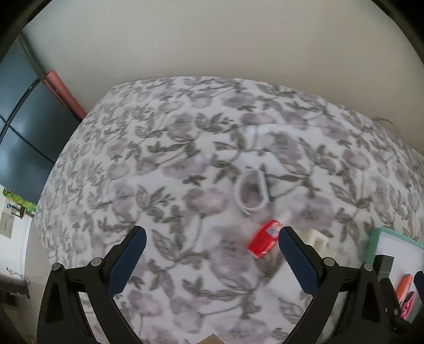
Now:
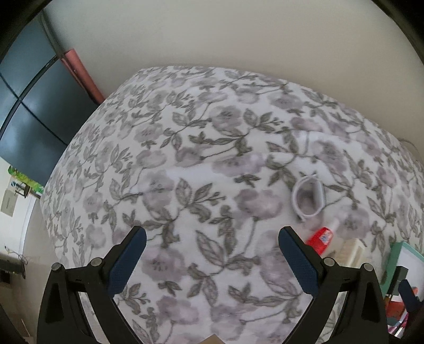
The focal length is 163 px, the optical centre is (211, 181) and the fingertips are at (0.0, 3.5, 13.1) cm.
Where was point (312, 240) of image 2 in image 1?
[259, 234]
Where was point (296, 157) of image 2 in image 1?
[241, 153]
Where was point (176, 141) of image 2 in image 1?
[137, 152]
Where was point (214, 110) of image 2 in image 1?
[170, 119]
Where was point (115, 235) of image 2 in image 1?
[93, 239]
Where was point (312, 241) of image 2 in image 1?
[259, 235]
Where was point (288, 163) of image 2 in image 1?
[232, 159]
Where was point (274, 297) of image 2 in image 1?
[227, 291]
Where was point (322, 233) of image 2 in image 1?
[269, 225]
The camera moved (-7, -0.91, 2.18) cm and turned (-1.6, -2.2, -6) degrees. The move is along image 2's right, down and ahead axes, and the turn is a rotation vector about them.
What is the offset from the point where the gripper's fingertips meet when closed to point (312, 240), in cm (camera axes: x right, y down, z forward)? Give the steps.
In image 1: (259, 234)
Lens distortion: too large to triangulate
Depth ≈ 17.2 cm
Right of the camera ≈ 13.0 cm
Down from the camera ≈ 7.6 cm
Offset = (right, down, depth) − fingertips = (13.0, 7.6, 17.2) − (0.0, 3.5, 13.1) = (13.0, 4.1, 4.1) cm
Between the fingers? no
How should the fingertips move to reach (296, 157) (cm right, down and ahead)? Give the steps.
In image 1: (241, 153)
Lens distortion: too large to triangulate
Depth ≈ 22.5 cm
Right of the camera ≈ 13.2 cm
Down from the camera ≈ -3.7 cm
Offset = (right, down, depth) − fingertips = (13.2, -3.7, 22.5) − (0.0, 3.5, 13.1) = (13.2, -7.2, 9.4) cm
Between the fingers? no
